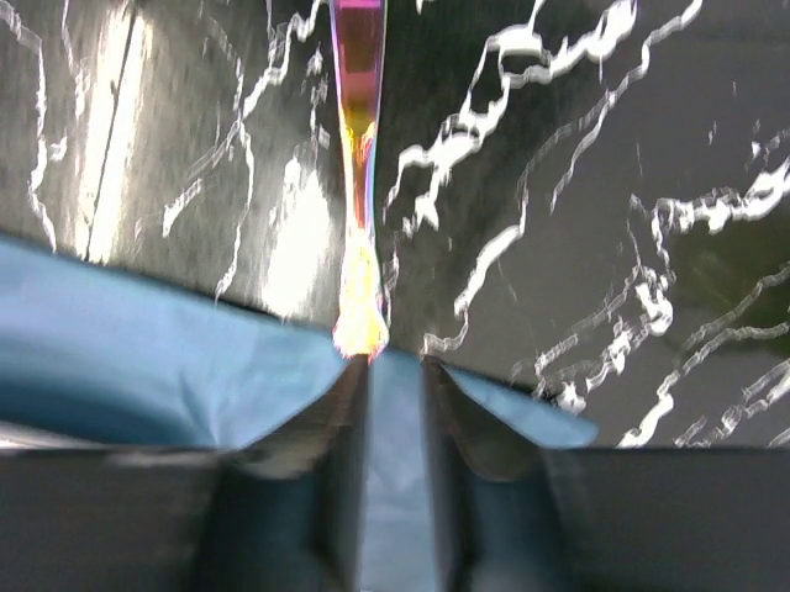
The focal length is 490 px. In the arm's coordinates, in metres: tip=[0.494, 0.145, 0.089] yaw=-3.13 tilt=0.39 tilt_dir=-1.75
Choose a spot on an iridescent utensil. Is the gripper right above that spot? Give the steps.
Iridescent utensil: at (365, 329)
Going straight down, the gripper lands at: (382, 264)
Offset right in the image: about -0.008 m
Offset up in the image: about -0.034 m
Image right, in the arm's axes = (cos(yaw), sin(yaw)) = (cos(-3.13), sin(-3.13)) = (-1.000, -0.012)
Image up, in the arm's axes = (-sin(yaw), cos(yaw)) = (0.012, -1.000)
Move = offset right * image right + offset up * image up = -0.008 * (-1.000, -0.012) + (-0.034) * (0.012, -1.000) = (0.008, 0.034) m
Goal = tip + move = (0.494, 0.145) + (0.008, 0.034) = (0.502, 0.179) m
Length of the move = sqrt(0.008^2 + 0.034^2) = 0.035 m
Lined up (within 0.02 m)? 0.035 >= 0.02, so no
